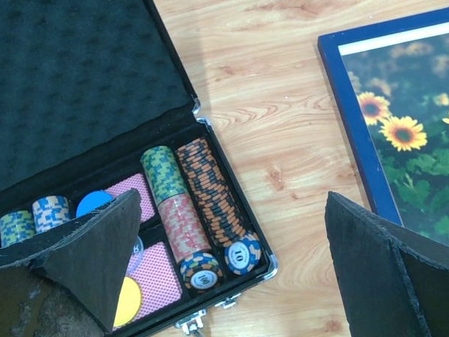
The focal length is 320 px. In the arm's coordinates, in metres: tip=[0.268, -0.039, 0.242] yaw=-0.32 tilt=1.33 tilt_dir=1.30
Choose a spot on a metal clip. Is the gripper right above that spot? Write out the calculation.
Metal clip: at (190, 323)
Going straight down, the gripper lands at: (265, 260)
Error right in the picture ≈ -0.077 m
Error up in the picture ≈ -0.059 m
Picture right, in the arm's axes = (cos(yaw), sin(yaw)) = (cos(-0.32), sin(-0.32)) = (0.949, -0.315)
Picture up, in the arm's axes = (-sin(yaw), cos(yaw)) = (0.315, 0.949)
Move = error right · picture right + error up · picture up = -0.077 · (0.949, -0.315) + (-0.059) · (0.315, 0.949) = (-0.092, -0.032) m
Target = tip + move = (0.268, -0.039) + (-0.092, -0.032) = (0.176, -0.071) m
Distance to move = √((-0.092)² + (-0.032)²) = 0.097 m
Lined up (within 0.02 m)? 0.097 ≥ 0.02, so no
